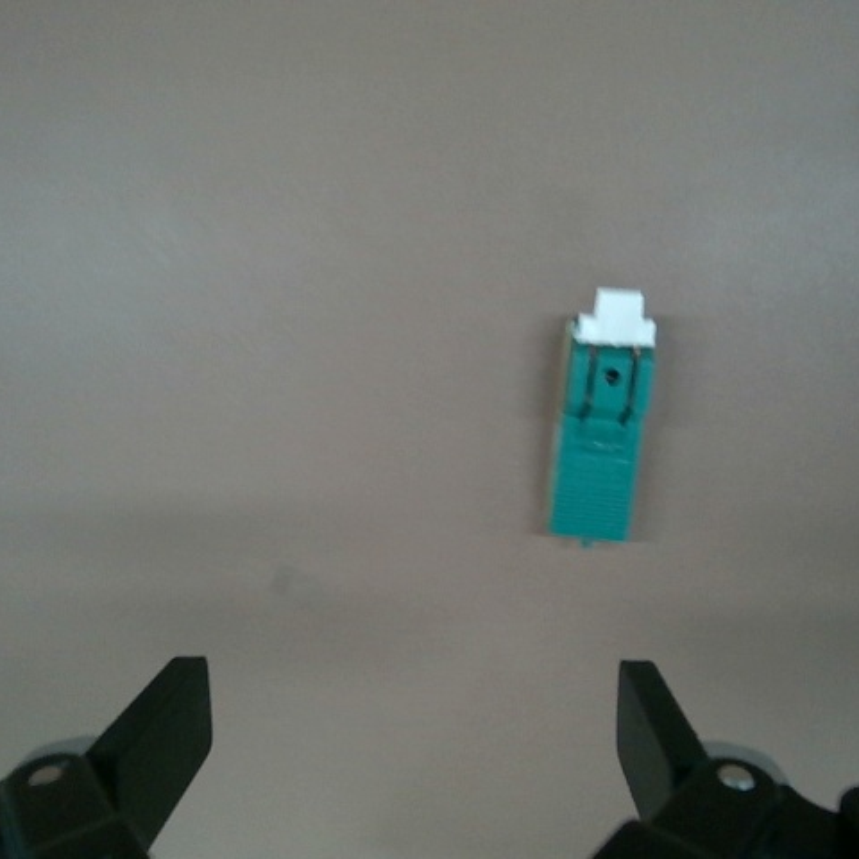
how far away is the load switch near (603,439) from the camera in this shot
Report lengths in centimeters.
Approximately 38.0 cm.
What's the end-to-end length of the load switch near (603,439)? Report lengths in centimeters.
Approximately 13.8 cm.
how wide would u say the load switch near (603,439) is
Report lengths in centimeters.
Approximately 4.4 cm.
